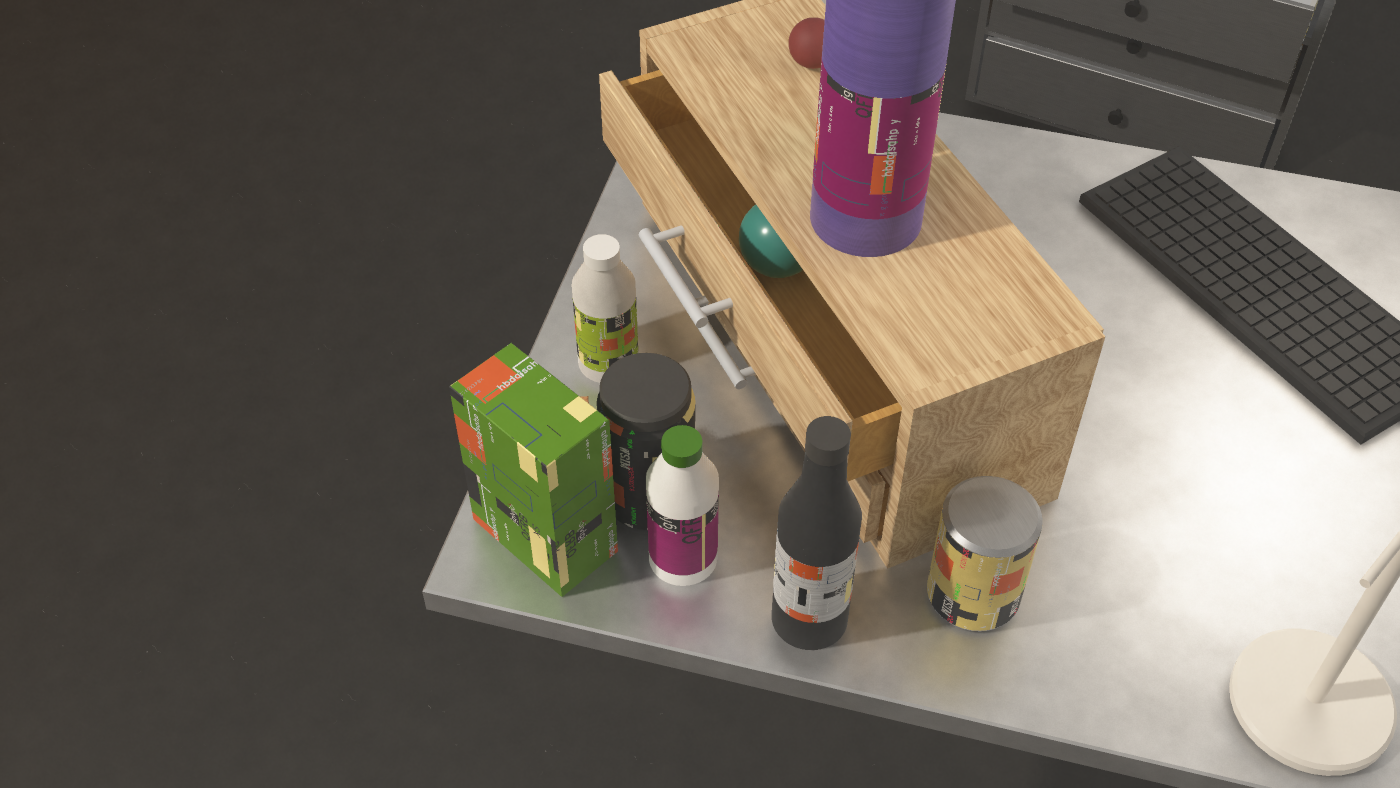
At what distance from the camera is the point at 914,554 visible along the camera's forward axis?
1.28 m

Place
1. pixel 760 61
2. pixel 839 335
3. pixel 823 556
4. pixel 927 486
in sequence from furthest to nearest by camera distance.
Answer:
pixel 760 61, pixel 839 335, pixel 927 486, pixel 823 556

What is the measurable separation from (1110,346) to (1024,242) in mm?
244

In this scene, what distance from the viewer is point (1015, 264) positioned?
1214 mm

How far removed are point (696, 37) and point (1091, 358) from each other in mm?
462

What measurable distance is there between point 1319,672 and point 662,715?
1.22 m

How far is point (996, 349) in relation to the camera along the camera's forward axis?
1158 mm

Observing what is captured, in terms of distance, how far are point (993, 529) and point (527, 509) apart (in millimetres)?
348

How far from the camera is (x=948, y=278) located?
3.950 feet

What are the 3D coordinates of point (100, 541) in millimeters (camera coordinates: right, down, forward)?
(-917, 226, 2431)

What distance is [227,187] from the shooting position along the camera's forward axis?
2941mm

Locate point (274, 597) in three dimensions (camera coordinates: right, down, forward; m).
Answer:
(-0.634, 0.303, 2.367)

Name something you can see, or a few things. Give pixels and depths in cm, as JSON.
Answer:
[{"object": "can", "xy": [983, 552], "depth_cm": 115.6}, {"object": "ball", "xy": [807, 42], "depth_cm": 133.3}]

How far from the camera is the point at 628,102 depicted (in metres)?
1.36

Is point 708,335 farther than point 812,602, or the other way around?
point 708,335

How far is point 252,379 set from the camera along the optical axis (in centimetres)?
264.1

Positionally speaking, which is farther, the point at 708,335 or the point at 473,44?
the point at 473,44

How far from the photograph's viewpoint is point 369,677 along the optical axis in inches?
89.78
